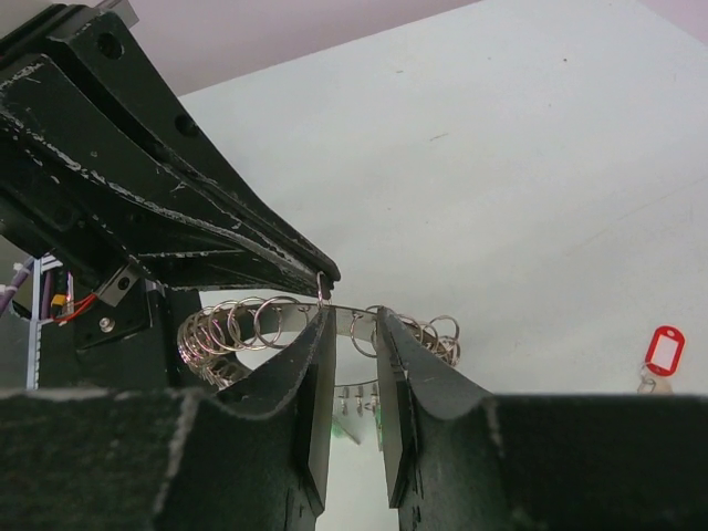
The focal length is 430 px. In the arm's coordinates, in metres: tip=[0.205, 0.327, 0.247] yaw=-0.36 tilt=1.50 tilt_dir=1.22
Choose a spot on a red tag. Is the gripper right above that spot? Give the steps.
Red tag: at (665, 351)
Spot straight below the gripper: (387, 459)
Offset right in the image ≈ 0.234 m
Offset up in the image ≈ 0.076 m
Image right, in the arm's axes = (cos(yaw), sin(yaw)) = (cos(-0.36), sin(-0.36)) = (0.936, -0.352)
Image up, in the arm's axes = (-sin(yaw), cos(yaw)) = (0.352, 0.936)
Move = offset right * image right + offset up * image up = 0.234 * (0.936, -0.352) + 0.076 * (0.352, 0.936) = (0.246, -0.011) m
New position = tip + move = (0.205, 0.327) + (0.246, -0.011) = (0.451, 0.316) m
Distance to move = sqrt(0.246^2 + (-0.011)^2) = 0.246 m
Lined up (within 0.02 m)? 0.246 >= 0.02, so no
